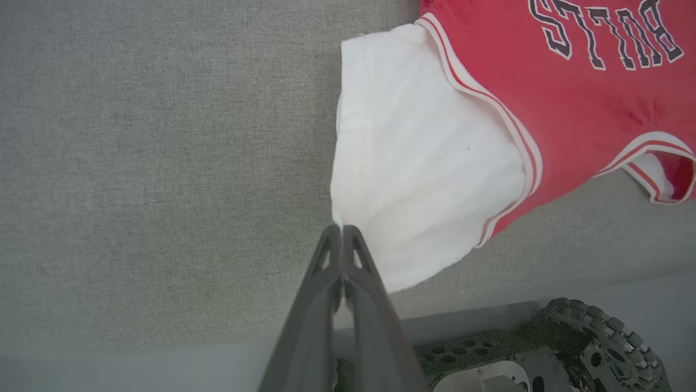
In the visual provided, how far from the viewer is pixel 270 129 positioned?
0.558ft

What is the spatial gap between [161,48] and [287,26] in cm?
8.1

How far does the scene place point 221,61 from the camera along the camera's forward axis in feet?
0.547

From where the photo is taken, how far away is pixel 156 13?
0.545ft

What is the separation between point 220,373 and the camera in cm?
18.2

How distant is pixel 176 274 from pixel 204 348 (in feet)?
0.183

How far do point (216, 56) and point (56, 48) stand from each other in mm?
107

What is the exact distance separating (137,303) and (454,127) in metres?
0.225

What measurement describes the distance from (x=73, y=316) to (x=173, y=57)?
0.593ft

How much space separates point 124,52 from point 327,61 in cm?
13.0

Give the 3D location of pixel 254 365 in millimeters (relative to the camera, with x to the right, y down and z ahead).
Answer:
(-65, 125, 185)

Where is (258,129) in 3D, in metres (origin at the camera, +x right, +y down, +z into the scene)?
(-0.056, -0.036, 0.169)

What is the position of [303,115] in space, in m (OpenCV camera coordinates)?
(-0.028, -0.046, 0.172)

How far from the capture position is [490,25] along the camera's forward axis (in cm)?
16.5

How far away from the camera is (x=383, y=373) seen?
0.053 m

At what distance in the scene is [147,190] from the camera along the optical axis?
0.540ft

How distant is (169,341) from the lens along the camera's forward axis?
17.4 centimetres

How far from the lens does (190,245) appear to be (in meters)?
0.169
